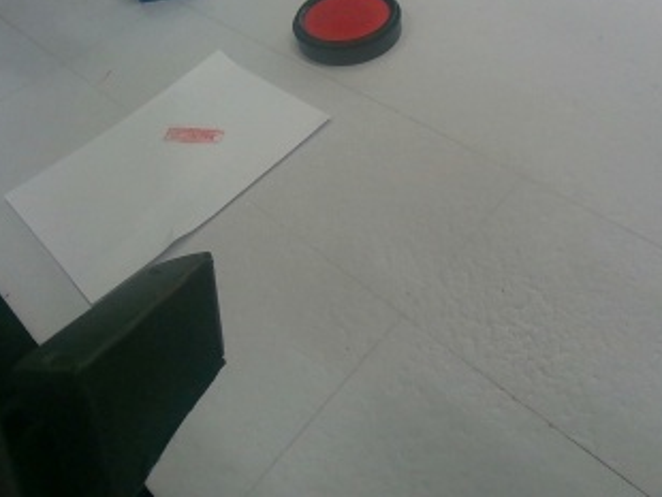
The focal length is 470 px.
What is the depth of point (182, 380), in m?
0.078
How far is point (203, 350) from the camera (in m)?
0.084
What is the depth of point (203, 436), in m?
0.173
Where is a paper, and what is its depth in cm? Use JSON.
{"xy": [135, 190], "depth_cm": 24.3}
